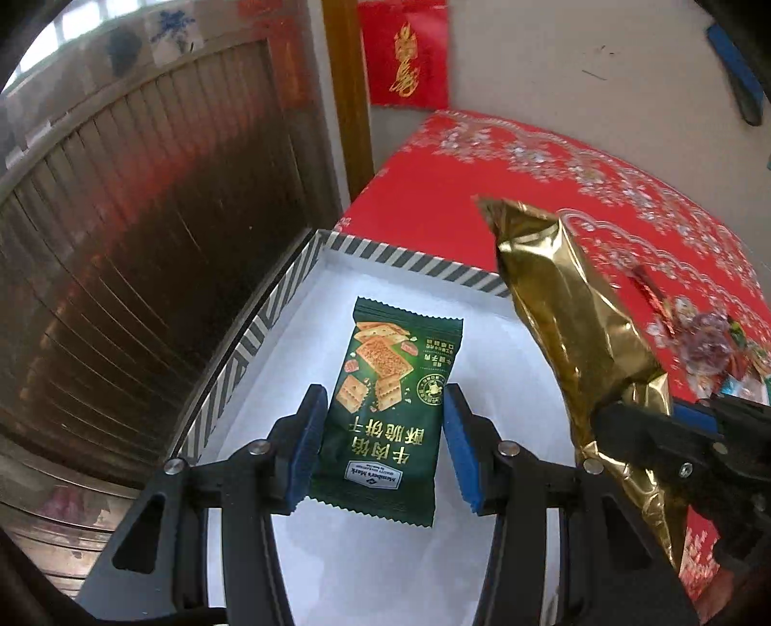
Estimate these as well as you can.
To drag the green cracker packet near 391,409 away from the gold foil packet near 568,308, should I pull it rightward in the picture?

no

Which way would a fan aimed from the gold foil packet near 568,308 at the green cracker packet near 391,409 push the air, right or left as seen by the camera?

left

With a dark bar growing down from the image's top, would the gold foil packet near 568,308 stay uncovered longer than the green cracker packet near 391,409?

no

